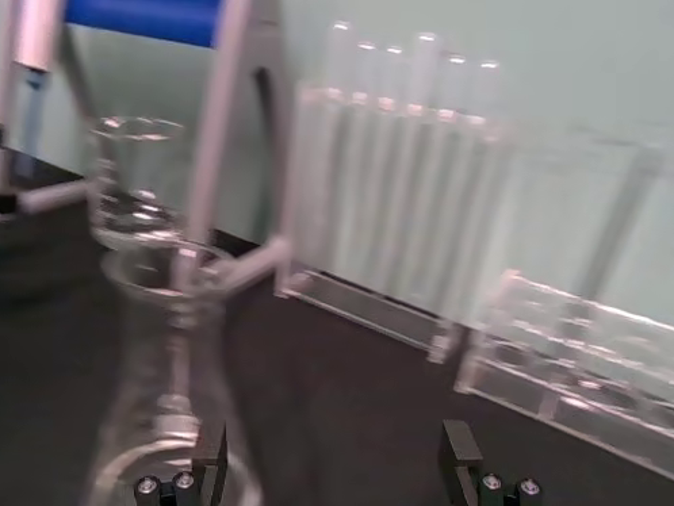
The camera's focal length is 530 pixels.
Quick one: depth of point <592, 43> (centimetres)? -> 37.1
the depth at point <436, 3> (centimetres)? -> 41.5
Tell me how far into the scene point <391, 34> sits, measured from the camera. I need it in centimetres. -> 44.1
